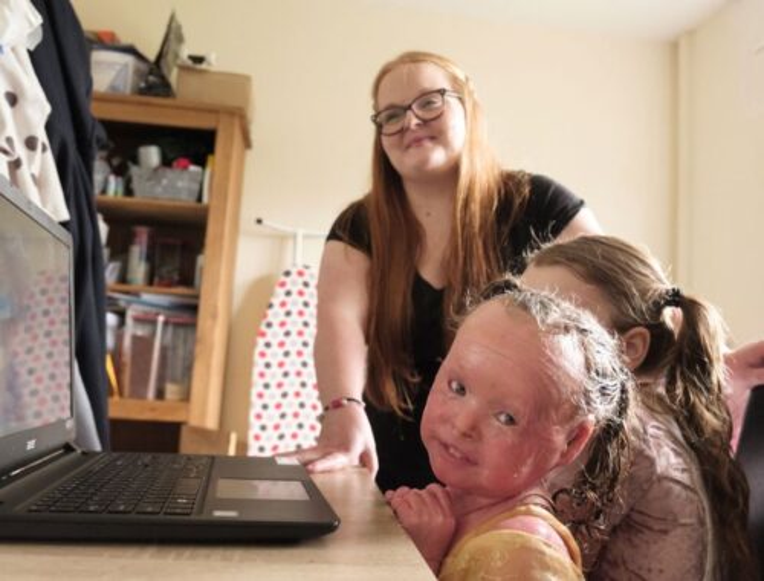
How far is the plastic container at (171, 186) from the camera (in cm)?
238.1
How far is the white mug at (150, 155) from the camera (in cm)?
239.6
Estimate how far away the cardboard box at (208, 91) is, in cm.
241.8
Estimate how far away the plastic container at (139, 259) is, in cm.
247.1
